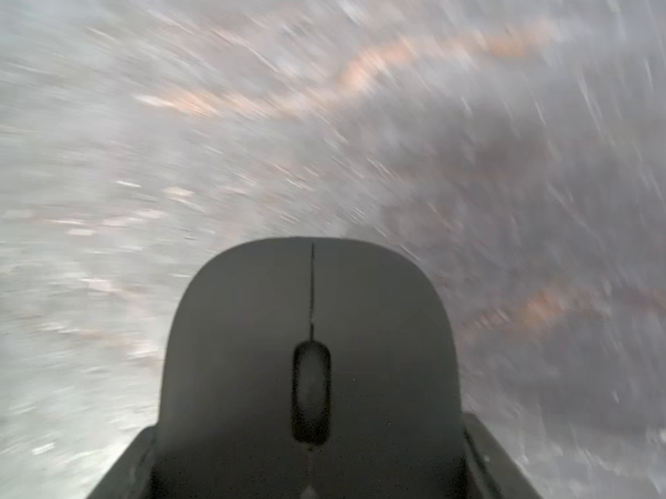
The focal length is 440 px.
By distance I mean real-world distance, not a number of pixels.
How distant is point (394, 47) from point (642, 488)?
17.7 cm

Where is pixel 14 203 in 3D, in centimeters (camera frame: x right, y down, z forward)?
(-14.7, -2.0, 19.4)

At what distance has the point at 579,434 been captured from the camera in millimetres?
168

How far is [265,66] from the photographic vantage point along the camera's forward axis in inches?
7.46

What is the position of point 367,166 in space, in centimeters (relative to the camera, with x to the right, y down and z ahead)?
(1.4, -3.3, 18.2)

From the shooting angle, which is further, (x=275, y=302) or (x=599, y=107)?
(x=599, y=107)

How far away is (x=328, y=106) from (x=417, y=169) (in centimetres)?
4.5

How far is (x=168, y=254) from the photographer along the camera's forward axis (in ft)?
0.611

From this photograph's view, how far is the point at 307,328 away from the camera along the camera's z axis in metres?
0.081

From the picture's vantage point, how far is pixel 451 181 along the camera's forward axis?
0.588 ft

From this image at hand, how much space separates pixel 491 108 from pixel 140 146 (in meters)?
0.152

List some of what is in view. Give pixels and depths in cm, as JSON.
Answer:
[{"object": "black mouse", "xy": [310, 315], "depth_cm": 8.1}]

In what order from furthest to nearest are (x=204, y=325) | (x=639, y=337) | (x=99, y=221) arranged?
(x=99, y=221), (x=639, y=337), (x=204, y=325)

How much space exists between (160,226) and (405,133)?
0.364 feet

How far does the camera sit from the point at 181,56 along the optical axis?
19.3 centimetres

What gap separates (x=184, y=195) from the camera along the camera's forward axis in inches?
7.39

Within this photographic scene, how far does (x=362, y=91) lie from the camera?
18.5cm

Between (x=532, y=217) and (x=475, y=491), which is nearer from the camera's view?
(x=475, y=491)
